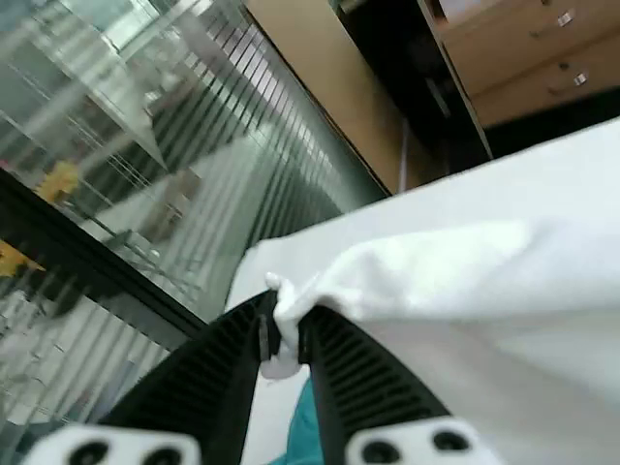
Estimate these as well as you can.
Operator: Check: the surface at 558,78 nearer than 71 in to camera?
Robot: yes
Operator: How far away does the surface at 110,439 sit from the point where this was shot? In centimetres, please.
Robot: 7.2 cm
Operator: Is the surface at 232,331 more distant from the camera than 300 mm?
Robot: no
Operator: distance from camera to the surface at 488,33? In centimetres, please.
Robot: 126.9 cm
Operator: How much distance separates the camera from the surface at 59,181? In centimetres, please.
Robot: 66.7 cm
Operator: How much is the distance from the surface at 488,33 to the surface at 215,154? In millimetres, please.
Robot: 893 mm
